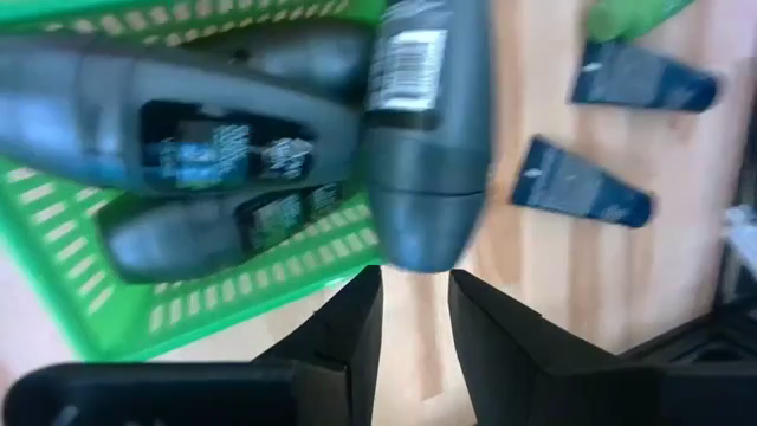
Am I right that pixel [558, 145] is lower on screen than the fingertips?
No
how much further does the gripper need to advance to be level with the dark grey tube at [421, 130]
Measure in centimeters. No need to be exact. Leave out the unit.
2
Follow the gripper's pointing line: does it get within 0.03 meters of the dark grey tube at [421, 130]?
No
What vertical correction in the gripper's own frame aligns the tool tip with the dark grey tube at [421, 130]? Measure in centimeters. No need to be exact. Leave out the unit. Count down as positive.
-4
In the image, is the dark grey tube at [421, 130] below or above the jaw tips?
Above
